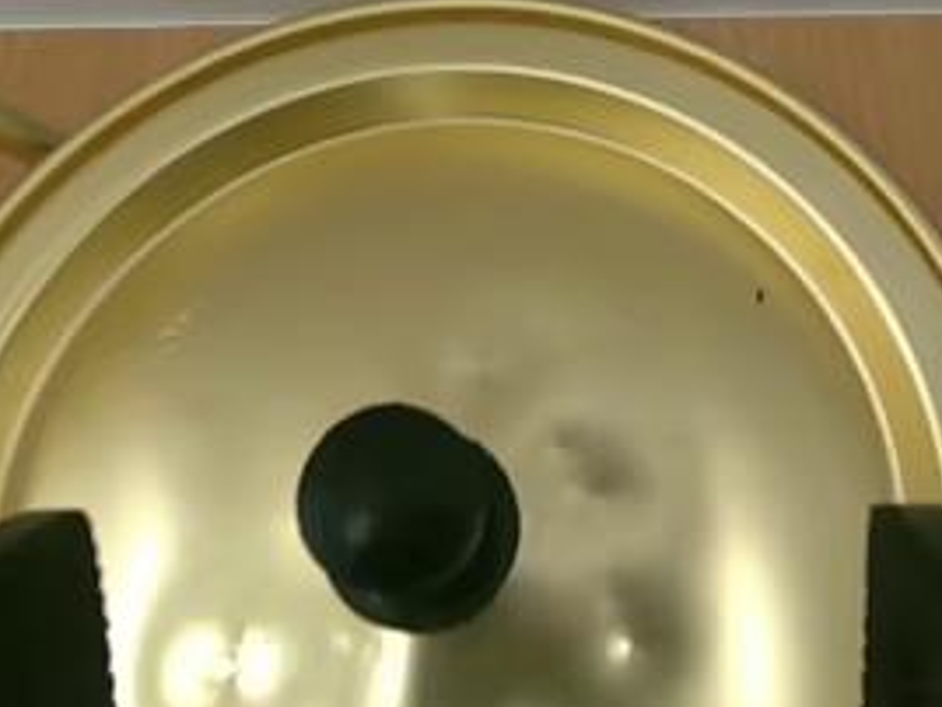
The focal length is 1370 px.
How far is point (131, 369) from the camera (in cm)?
20.5
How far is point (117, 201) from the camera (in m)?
0.205
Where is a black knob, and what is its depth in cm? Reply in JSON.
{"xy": [407, 512], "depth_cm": 17.3}
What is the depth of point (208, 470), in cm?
19.7
